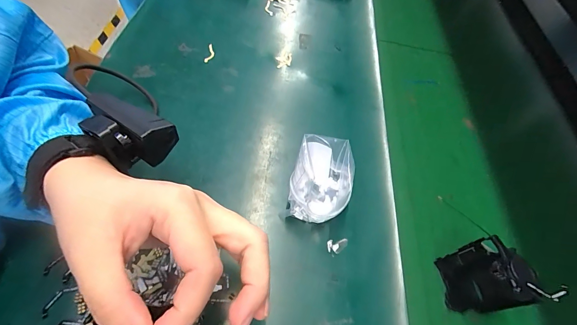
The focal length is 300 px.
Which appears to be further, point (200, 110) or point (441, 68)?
point (441, 68)

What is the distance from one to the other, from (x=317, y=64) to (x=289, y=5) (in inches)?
6.11

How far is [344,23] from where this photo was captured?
0.47 metres

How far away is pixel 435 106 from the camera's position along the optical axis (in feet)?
1.39

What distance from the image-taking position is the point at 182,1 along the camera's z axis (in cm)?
46.2

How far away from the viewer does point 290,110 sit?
1.200 ft

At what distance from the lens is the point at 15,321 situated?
21.5cm

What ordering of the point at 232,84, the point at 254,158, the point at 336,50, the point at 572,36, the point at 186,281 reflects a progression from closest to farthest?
the point at 186,281 → the point at 254,158 → the point at 232,84 → the point at 336,50 → the point at 572,36

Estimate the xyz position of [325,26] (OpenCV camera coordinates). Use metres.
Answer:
(0.057, -0.211, 0.461)

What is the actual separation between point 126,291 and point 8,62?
0.702ft

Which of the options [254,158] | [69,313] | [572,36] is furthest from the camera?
[572,36]

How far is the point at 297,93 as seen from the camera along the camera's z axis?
380 millimetres

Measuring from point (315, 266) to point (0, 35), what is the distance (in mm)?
310

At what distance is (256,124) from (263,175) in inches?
2.73

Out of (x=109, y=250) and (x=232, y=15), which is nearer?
(x=109, y=250)

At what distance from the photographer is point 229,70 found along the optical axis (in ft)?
1.27

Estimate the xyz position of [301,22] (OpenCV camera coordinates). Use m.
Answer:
(0.020, -0.220, 0.467)

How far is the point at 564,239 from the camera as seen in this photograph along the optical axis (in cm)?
39.0

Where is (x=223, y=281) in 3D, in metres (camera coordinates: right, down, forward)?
(-0.054, 0.099, 0.246)

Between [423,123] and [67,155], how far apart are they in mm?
398

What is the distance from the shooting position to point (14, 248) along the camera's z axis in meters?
0.23

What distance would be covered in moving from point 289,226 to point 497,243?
16.9 cm
